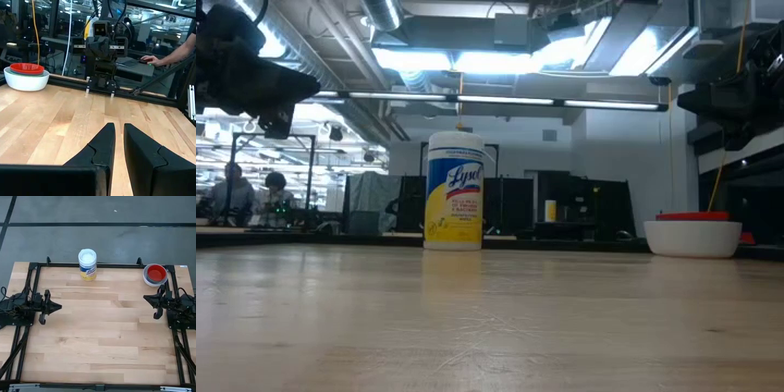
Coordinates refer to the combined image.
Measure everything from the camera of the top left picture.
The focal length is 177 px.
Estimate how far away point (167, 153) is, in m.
0.067
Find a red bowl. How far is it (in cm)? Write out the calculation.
Pixel: (26, 68)
Opposite edges: (10, 67), (43, 69)
Size in pixels = √((43 - 10)² + (69 - 67)²) = 33 px
True size ≈ 11.7 cm
Depth = focal length · true size / size in pixels = 177 · 11.7 / 33 = 62.8 cm
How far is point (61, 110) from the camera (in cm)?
54.7
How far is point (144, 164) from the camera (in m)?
0.068
